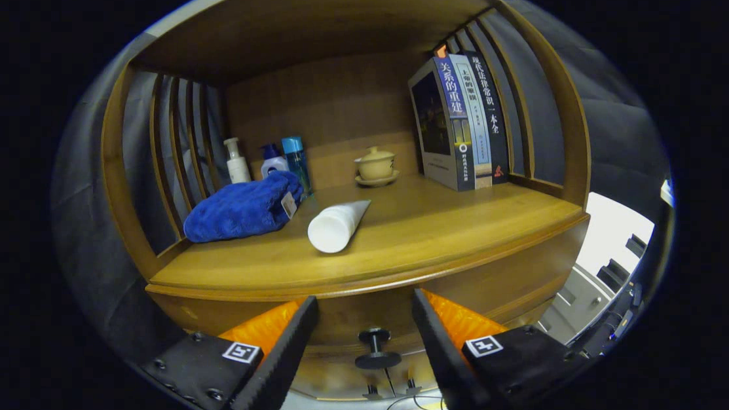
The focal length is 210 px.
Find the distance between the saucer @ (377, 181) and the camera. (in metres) 0.404 m.
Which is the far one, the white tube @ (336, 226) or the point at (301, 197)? The point at (301, 197).
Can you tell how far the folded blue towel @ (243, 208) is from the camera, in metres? 0.246 m.
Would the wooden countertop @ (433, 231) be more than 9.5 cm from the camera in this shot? Yes.
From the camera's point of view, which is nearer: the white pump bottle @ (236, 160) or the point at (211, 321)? The point at (211, 321).
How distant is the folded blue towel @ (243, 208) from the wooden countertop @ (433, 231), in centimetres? 23.0 cm.
